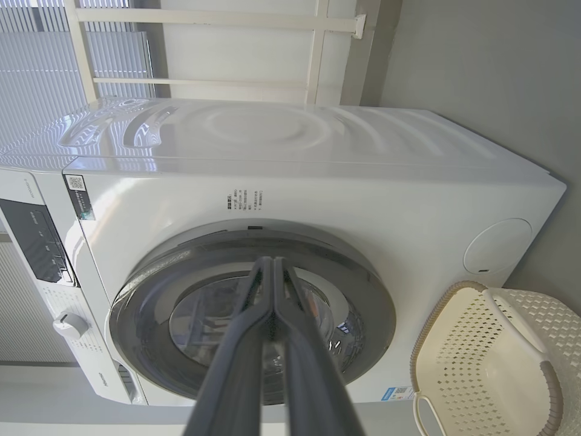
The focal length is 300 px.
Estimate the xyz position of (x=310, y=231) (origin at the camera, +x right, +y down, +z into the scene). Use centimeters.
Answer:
(2.5, 1.8, 38.7)

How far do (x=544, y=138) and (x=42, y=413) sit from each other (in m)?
2.183

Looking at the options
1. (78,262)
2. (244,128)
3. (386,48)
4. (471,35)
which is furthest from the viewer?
(386,48)

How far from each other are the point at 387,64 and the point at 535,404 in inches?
35.15

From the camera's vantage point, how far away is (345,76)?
1058 mm

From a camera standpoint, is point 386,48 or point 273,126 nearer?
point 273,126

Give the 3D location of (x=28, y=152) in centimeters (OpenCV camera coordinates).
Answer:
(-35.9, -9.1, 36.7)

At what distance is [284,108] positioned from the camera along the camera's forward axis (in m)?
0.612

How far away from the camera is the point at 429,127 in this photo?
565 mm

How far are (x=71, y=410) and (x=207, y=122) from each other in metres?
1.760

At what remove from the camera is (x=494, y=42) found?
544 millimetres

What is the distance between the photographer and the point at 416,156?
43.4 centimetres

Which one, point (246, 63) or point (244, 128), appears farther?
point (246, 63)

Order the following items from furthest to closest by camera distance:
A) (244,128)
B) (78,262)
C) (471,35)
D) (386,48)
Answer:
(386,48) → (471,35) → (244,128) → (78,262)

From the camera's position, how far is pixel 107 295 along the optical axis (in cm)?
43.6

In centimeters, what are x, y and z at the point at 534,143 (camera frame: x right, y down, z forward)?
(37.1, -11.4, 46.9)

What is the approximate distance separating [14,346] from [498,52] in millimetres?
2427

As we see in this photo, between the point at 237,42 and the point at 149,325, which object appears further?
the point at 237,42

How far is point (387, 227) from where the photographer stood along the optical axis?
0.411 metres

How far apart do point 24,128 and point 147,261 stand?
1072mm

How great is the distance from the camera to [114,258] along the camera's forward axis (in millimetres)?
400

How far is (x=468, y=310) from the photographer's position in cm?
50.4

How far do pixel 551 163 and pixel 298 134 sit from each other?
1.203 feet
